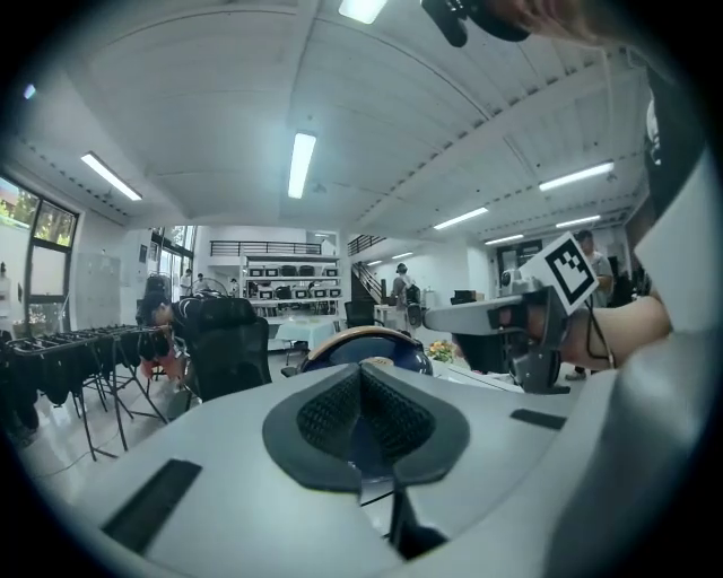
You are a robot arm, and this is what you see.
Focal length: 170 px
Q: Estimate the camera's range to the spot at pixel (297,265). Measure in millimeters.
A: 3187 mm
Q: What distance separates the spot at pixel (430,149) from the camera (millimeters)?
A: 1738 mm
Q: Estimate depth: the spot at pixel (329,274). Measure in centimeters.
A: 344.7 cm
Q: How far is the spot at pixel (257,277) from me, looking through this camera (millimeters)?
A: 2803 mm
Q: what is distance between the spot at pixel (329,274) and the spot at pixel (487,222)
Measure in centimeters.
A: 440.1 cm
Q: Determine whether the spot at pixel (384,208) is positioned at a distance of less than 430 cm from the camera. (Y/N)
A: Y
